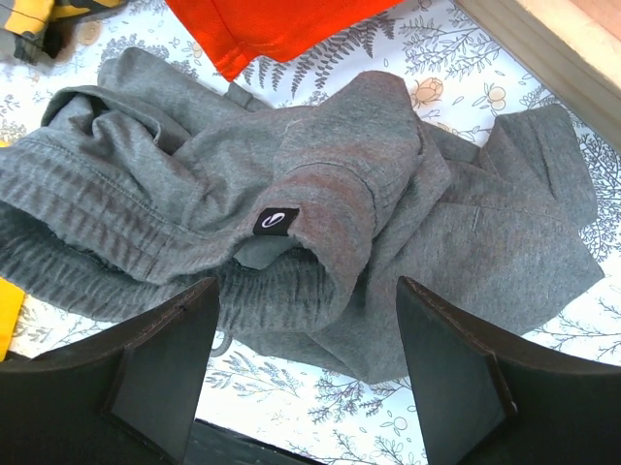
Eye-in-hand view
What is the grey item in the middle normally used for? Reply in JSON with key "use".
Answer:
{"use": "being worn as clothing"}
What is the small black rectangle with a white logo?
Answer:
It is a label sewn onto the grey fabric.
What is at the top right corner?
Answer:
It is a piece of light brown wood with a straight edge.
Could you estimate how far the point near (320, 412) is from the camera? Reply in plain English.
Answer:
Estimated at 28.5 cm.
